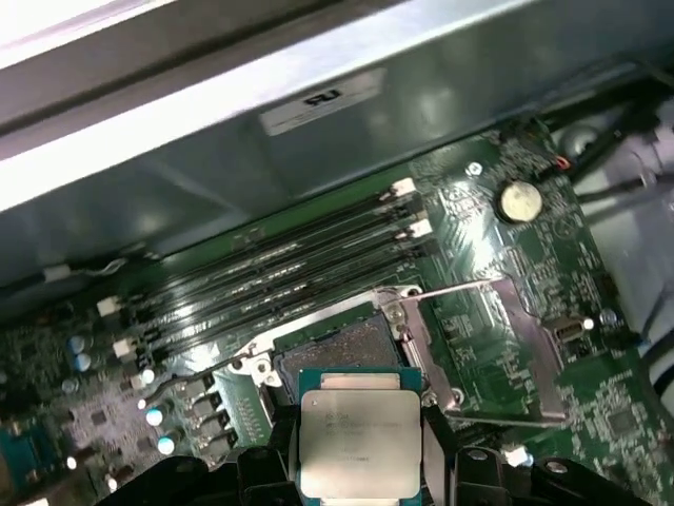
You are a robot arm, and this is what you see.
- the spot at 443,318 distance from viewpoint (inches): 8
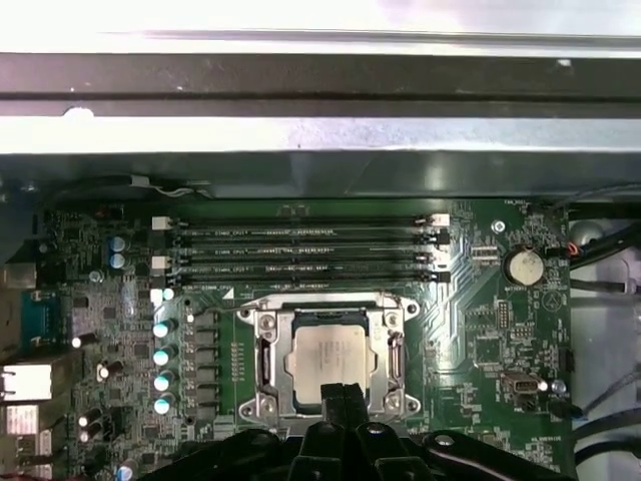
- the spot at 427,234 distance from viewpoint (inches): 9
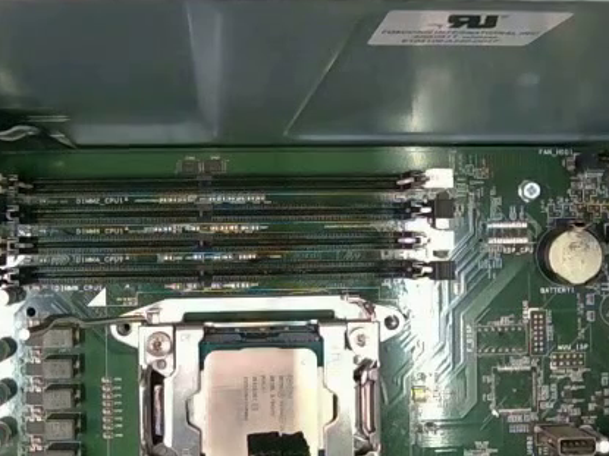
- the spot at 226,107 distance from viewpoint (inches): 6
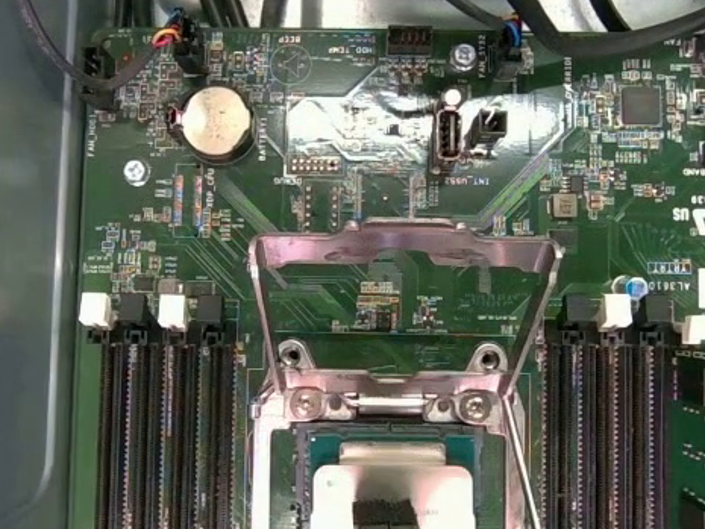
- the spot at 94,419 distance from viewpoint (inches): 7
